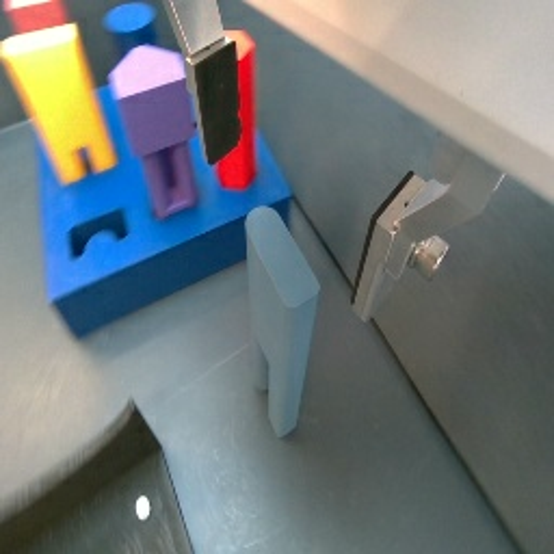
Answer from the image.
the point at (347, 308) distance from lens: 13.3 inches
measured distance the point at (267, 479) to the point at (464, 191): 9.1 inches
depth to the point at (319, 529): 9.9 inches
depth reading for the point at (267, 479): 10.5 inches
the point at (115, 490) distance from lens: 10.0 inches
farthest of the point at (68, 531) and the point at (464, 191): The point at (68, 531)
